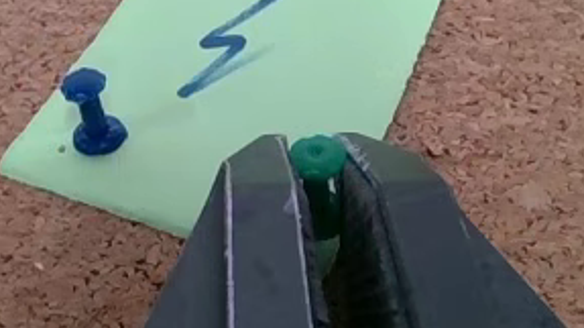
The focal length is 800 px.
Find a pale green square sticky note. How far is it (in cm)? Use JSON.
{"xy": [259, 45], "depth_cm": 13.1}
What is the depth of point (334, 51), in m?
0.13
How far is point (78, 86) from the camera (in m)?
0.11
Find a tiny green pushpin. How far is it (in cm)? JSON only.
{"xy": [318, 161], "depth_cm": 9.6}
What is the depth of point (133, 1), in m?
0.14
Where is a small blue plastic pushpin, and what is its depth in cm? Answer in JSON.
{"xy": [92, 111], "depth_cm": 11.7}
